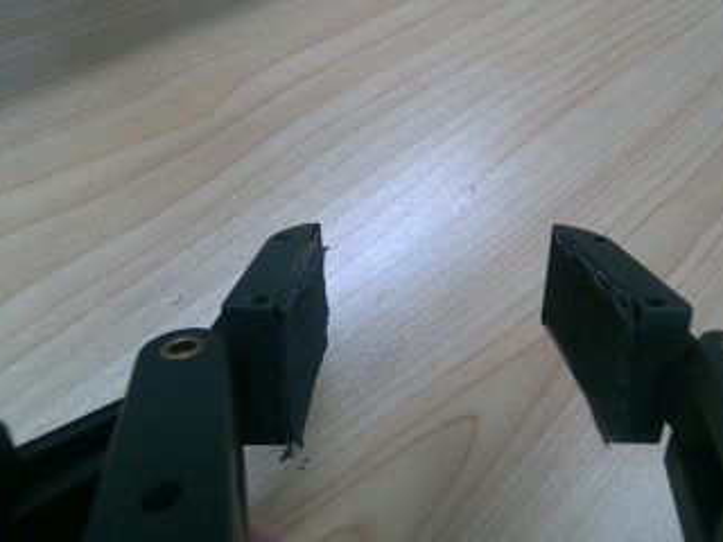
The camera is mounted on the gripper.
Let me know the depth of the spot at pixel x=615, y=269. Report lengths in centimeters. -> 8.2 centimeters.
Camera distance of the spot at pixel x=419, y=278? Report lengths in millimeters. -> It's roughly 144 millimeters from the lens.
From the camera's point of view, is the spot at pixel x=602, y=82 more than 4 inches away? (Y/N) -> Y
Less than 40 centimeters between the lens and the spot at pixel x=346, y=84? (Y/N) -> Y
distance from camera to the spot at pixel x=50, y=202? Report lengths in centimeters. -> About 14.1 centimeters.
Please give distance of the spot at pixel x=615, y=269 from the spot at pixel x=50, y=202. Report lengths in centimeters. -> They're about 14.3 centimeters apart.
